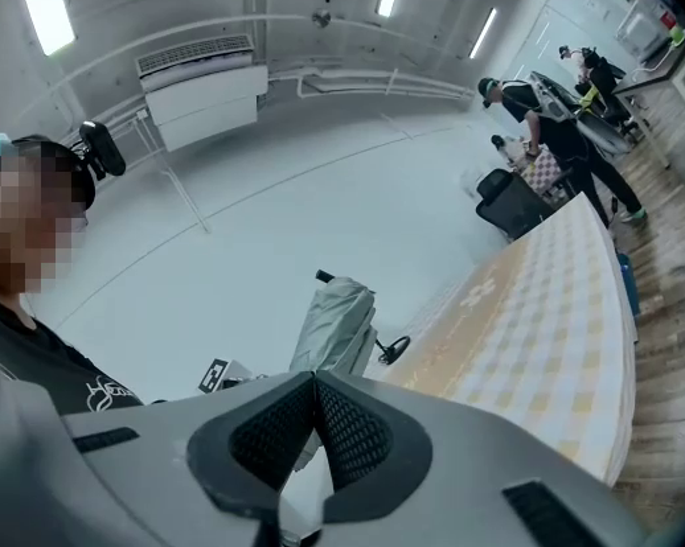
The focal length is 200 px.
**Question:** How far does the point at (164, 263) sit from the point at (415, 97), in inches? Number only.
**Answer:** 187.0

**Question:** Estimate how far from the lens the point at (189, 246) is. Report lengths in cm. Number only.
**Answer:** 105.7

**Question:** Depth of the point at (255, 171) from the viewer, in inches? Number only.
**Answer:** 55.6

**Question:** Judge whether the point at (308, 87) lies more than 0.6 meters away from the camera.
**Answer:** Yes.

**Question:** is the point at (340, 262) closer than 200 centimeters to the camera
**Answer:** Yes.

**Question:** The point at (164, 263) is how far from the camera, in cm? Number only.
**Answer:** 96.9

